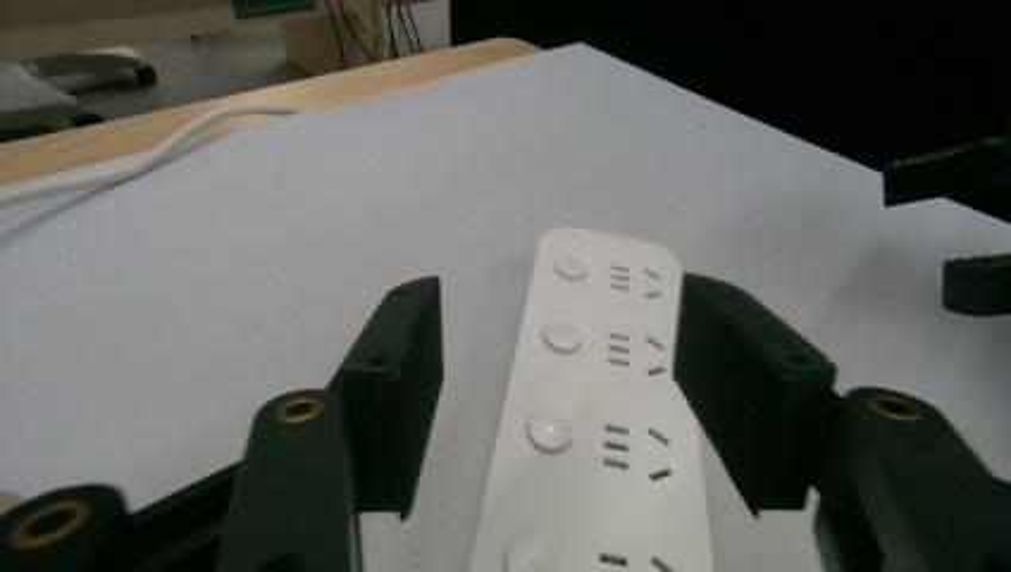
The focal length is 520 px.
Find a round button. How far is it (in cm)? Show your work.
Position in the image: (549, 430)
Opposite edges: (528, 433), (571, 433)
Size in the image = 571 − 528 = 43 px
True size ≈ 1.4 cm
Distance = focal length × true size ÷ size in the image = 520 × 1.4 ÷ 43 = 16.9 cm
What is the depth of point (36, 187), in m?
0.257
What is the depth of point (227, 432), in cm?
18.9
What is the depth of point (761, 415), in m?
0.075
